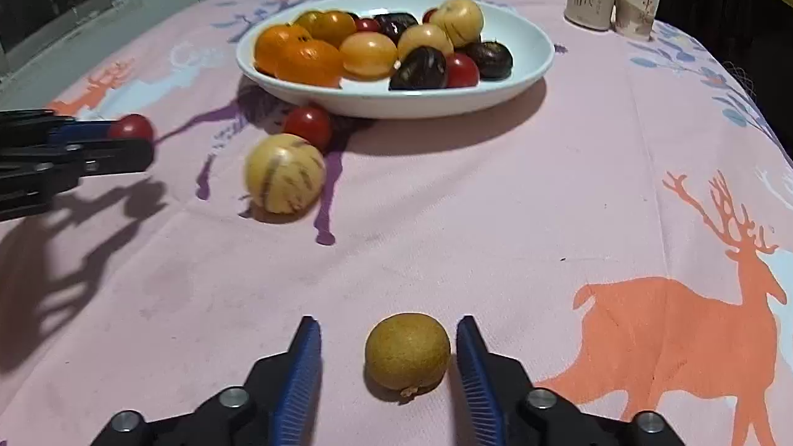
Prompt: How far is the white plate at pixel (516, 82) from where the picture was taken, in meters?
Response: It's about 0.206 meters away.

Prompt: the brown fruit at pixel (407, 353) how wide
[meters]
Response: Somewhere near 0.029 meters.

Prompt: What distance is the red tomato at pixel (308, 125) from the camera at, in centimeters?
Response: It's about 20.4 centimeters away.

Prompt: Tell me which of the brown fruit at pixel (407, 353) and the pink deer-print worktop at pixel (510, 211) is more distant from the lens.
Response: It would be the pink deer-print worktop.

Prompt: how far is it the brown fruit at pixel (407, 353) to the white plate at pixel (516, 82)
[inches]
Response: Approximately 6.8 inches.

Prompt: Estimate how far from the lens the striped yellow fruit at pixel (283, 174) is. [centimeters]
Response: Estimated at 17.5 centimeters.

